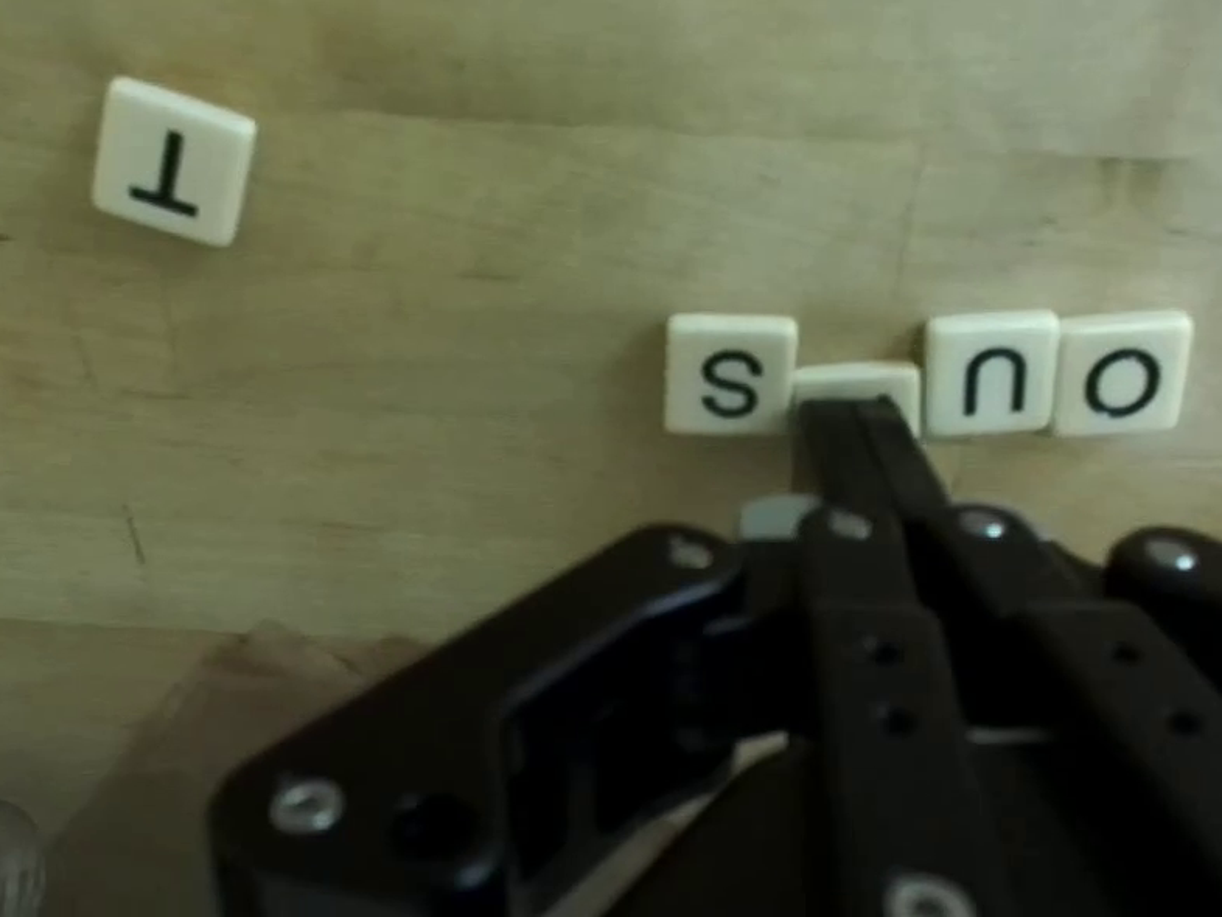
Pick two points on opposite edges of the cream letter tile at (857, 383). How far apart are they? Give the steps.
Real size ~ 1.9 cm
Edges: (799, 368), (920, 401)
Size in pixels = sqrt((920 - 799)**2 + (401 - 368)**2) = 125 px
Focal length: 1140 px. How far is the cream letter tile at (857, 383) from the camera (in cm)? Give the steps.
Distance = focal length * real size / size in pixels = 1140 * 1.9 / 125 = 17.3 cm
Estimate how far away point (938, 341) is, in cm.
16.5
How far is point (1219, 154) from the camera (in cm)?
15.4
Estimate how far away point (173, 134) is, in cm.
14.9
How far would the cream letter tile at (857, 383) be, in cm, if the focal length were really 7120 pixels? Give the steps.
Distance = focal length * real size / size in pixels = 7120 * 1.9 / 125 = 108.2 cm
